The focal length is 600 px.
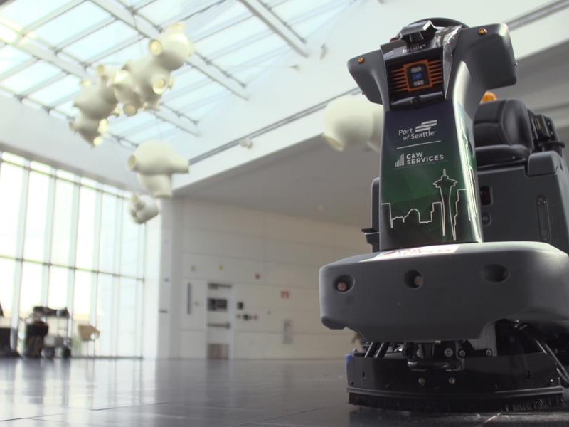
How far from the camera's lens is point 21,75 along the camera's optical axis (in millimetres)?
19540

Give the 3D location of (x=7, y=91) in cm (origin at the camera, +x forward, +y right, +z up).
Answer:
(2037, -957, 422)

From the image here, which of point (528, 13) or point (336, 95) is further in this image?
point (336, 95)

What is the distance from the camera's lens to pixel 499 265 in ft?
8.22

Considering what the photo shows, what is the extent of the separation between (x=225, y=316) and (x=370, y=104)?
19400mm

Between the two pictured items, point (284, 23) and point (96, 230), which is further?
point (96, 230)

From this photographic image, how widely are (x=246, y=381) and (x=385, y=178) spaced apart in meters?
4.08

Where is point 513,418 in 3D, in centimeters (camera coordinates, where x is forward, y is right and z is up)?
(263, 97, -87)

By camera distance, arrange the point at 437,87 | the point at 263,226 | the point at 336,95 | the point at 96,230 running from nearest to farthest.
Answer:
the point at 437,87 < the point at 336,95 < the point at 96,230 < the point at 263,226

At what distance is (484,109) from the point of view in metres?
3.97

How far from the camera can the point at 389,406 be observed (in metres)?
3.03

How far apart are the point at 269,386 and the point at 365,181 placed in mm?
20289

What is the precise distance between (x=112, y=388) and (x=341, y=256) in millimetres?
29422

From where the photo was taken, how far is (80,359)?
20952mm

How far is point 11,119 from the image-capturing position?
20421 mm

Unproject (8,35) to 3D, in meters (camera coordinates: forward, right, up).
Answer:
(17.23, -8.07, 5.21)

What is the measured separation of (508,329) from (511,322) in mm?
160

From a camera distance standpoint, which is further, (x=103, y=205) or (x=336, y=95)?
(x=103, y=205)

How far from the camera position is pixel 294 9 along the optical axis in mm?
18544

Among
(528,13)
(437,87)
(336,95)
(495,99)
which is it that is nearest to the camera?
(437,87)

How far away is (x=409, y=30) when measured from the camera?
10.3ft

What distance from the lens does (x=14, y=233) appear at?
21.7 meters

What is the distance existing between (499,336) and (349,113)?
6870 mm
